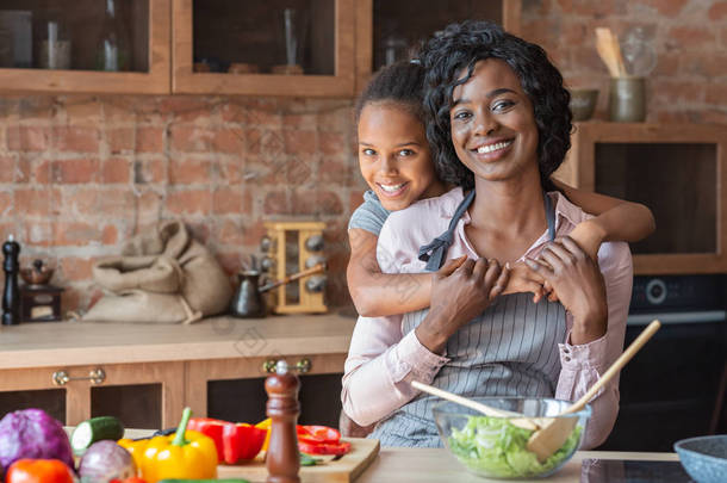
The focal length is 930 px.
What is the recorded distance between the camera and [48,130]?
327cm

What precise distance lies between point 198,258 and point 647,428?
167 centimetres

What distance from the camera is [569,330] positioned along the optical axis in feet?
5.57

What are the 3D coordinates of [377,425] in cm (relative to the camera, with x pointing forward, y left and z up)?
(178, -3, -35)

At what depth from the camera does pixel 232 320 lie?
3.14m

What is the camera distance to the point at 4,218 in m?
3.24

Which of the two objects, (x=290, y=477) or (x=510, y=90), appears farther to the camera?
(x=510, y=90)

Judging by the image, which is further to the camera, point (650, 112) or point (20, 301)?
point (650, 112)

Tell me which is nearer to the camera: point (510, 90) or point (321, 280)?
point (510, 90)

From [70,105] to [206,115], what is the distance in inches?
18.7

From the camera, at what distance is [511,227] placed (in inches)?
70.5

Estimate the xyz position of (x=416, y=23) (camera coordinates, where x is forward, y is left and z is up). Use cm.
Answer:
(321, -18, 75)

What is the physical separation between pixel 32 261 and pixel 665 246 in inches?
87.4

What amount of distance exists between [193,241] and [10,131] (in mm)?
732

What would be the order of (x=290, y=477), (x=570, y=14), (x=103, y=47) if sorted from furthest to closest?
(x=570, y=14)
(x=103, y=47)
(x=290, y=477)

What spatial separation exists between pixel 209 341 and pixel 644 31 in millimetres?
2202

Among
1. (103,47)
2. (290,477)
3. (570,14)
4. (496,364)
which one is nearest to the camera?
(290,477)

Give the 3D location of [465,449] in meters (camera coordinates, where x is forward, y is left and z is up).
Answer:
(1.28, -0.14, -0.29)

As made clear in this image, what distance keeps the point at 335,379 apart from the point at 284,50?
111 centimetres

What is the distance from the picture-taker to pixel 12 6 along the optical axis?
2.91 m

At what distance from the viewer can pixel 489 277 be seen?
1.61 meters

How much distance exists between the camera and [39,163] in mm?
3266

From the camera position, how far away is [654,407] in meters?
3.23
